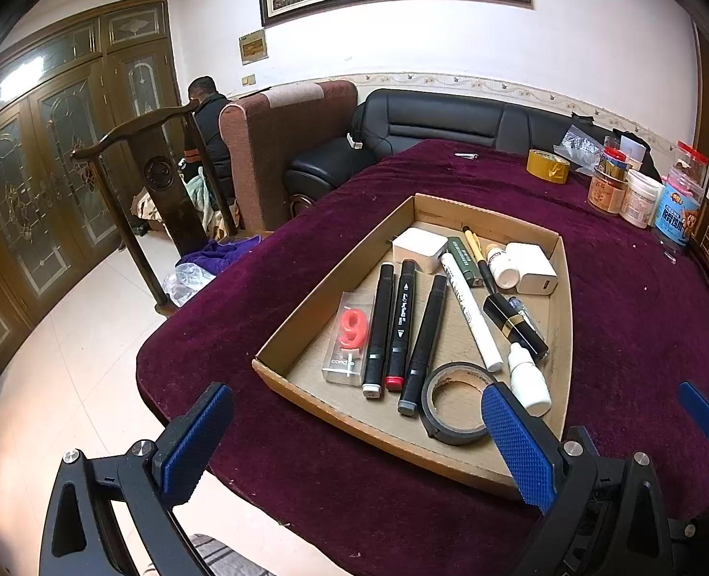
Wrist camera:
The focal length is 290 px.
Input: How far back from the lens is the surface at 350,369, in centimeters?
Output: That's 21.2 cm.
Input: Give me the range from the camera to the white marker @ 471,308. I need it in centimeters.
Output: The camera is 24.3 cm from the white marker @ 471,308.
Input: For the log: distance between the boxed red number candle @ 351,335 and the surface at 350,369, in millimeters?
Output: Best guess: 33 mm.
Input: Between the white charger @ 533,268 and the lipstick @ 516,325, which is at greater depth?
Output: The white charger is further.
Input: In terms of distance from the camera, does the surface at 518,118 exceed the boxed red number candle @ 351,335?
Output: Yes.
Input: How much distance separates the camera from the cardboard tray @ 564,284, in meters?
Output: 0.236 m, roughly.
